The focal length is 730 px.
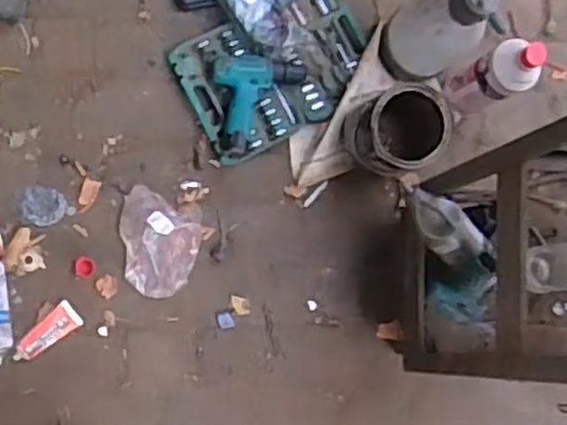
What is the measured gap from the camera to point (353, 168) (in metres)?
1.434

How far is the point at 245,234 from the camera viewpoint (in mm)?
1378

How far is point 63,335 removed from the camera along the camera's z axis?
126.1 centimetres

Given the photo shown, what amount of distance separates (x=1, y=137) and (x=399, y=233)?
767mm

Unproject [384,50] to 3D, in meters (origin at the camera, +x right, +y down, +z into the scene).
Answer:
(0.183, -0.299, 1.443)

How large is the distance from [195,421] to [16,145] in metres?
0.610

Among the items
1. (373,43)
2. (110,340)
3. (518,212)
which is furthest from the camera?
(373,43)

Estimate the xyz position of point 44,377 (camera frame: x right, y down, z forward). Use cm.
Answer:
(-43.3, 29.8, 124.8)

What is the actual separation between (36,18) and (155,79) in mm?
242

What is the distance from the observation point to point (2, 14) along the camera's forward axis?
125.9cm

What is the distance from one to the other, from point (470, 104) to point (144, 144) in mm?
610

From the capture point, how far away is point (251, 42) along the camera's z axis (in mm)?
1394

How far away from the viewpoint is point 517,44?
1.311 meters

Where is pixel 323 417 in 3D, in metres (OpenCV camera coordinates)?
(0.075, 0.396, 1.367)

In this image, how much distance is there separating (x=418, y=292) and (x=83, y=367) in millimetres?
617

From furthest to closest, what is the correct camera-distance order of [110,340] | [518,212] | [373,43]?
[373,43] → [110,340] → [518,212]

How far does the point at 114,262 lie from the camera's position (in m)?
1.320

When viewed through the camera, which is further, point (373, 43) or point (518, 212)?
point (373, 43)

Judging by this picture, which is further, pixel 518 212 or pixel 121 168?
pixel 121 168

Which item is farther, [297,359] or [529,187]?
[297,359]

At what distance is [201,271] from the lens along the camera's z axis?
4.430 ft

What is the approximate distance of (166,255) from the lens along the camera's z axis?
1305 mm

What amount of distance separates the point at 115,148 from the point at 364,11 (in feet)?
1.800
